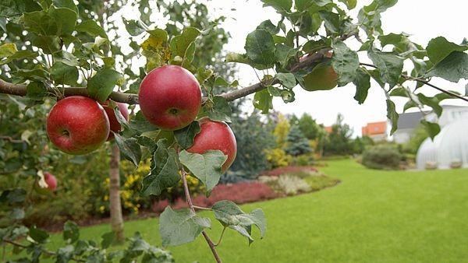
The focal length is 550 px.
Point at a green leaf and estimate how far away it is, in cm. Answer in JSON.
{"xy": [161, 170], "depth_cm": 63.0}
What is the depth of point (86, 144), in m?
0.756
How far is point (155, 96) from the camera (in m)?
0.679
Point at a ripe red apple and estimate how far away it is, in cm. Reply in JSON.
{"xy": [170, 97], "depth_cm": 67.4}
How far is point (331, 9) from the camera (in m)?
0.704
